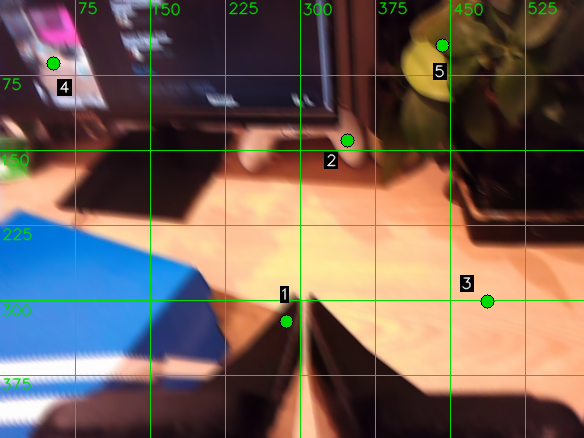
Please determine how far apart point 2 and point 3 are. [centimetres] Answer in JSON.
{"estimate_cm": 24.6}
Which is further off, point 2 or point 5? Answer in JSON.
{"estimate": "point 2"}
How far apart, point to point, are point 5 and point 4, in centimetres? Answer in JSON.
{"estimate_cm": 37.3}
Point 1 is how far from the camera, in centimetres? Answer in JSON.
{"estimate_cm": 11.1}
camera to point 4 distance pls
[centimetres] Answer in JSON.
{"estimate_cm": 42.2}
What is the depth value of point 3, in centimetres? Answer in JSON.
{"estimate_cm": 35.9}
